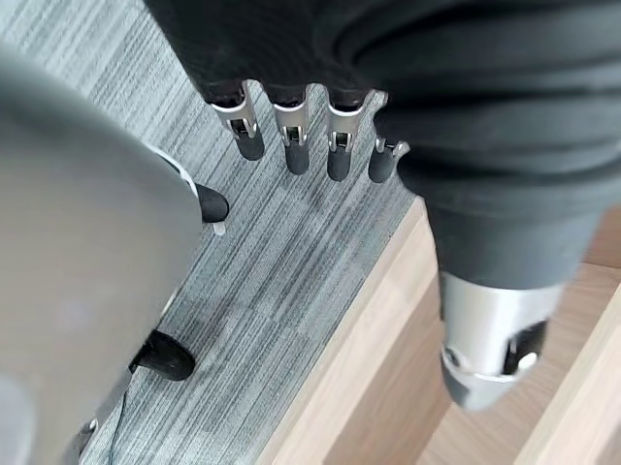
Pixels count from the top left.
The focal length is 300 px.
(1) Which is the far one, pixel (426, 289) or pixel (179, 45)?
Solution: pixel (426, 289)
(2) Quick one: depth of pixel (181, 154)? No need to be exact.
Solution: around 0.57 meters
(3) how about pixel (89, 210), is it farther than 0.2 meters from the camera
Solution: no
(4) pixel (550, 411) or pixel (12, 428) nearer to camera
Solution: pixel (12, 428)
